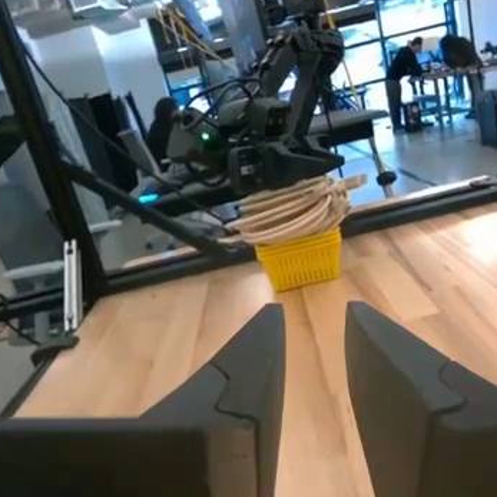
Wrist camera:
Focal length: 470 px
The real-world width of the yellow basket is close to 6.5 cm.
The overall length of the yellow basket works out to 10.3 cm.
